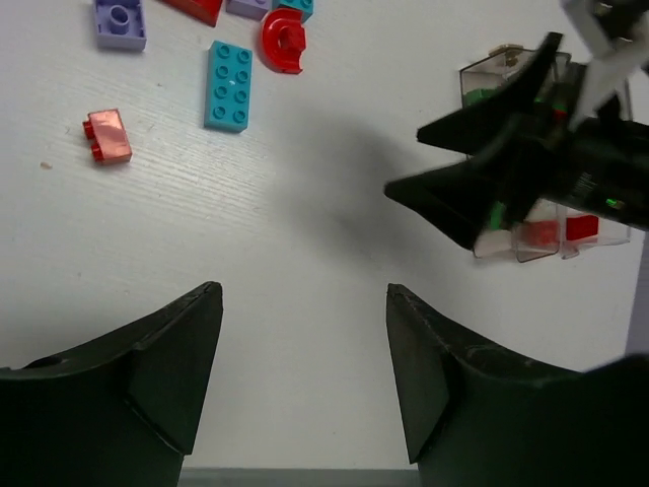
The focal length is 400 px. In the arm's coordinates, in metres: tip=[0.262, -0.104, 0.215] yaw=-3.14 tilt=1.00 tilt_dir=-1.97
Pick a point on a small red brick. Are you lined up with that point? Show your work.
Small red brick: pixel (106, 137)
Going straight down, the gripper lands at: (183, 269)
Error right in the picture ≈ -0.058 m
Error up in the picture ≈ 0.091 m
Picture right, in the arm's axes = (cos(yaw), sin(yaw)) = (cos(-3.14), sin(-3.14)) = (-1.000, -0.002)
Picture up, in the arm's axes = (-sin(yaw), cos(yaw)) = (0.002, -1.000)
Move = error right × picture right + error up × picture up = -0.058 × (-1.000, -0.002) + 0.091 × (0.002, -1.000) = (0.058, -0.091) m
Target = tip + move = (0.262, -0.104) + (0.058, -0.091) = (0.320, -0.195) m
Distance to move = √(0.058² + (-0.091)²) = 0.108 m
Lined up (within 0.02 m)? 0.108 ≥ 0.02, so no
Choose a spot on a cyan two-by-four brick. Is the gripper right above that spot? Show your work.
Cyan two-by-four brick: pixel (230, 85)
Going straight down, the gripper lands at: (183, 269)
Error right in the picture ≈ 0.030 m
Error up in the picture ≈ 0.146 m
Picture right, in the arm's axes = (cos(yaw), sin(yaw)) = (cos(-3.14), sin(-3.14)) = (-1.000, -0.002)
Picture up, in the arm's axes = (-sin(yaw), cos(yaw)) = (0.002, -1.000)
Move = error right × picture right + error up × picture up = 0.030 × (-1.000, -0.002) + 0.146 × (0.002, -1.000) = (-0.030, -0.146) m
Target = tip + move = (0.262, -0.104) + (-0.030, -0.146) = (0.232, -0.250) m
Distance to move = √((-0.030)² + (-0.146)²) = 0.149 m
Lined up (within 0.02 m)? 0.149 ≥ 0.02, so no
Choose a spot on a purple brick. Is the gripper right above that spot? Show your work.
Purple brick: pixel (120, 22)
Going straight down, the gripper lands at: (183, 269)
Error right in the picture ≈ -0.050 m
Error up in the picture ≈ 0.180 m
Picture right, in the arm's axes = (cos(yaw), sin(yaw)) = (cos(-3.14), sin(-3.14)) = (-1.000, -0.002)
Picture up, in the arm's axes = (-sin(yaw), cos(yaw)) = (0.002, -1.000)
Move = error right × picture right + error up × picture up = -0.050 × (-1.000, -0.002) + 0.180 × (0.002, -1.000) = (0.050, -0.180) m
Target = tip + move = (0.262, -0.104) + (0.050, -0.180) = (0.312, -0.284) m
Distance to move = √(0.050² + (-0.180)²) = 0.187 m
Lined up (within 0.02 m)? 0.187 ≥ 0.02, so no
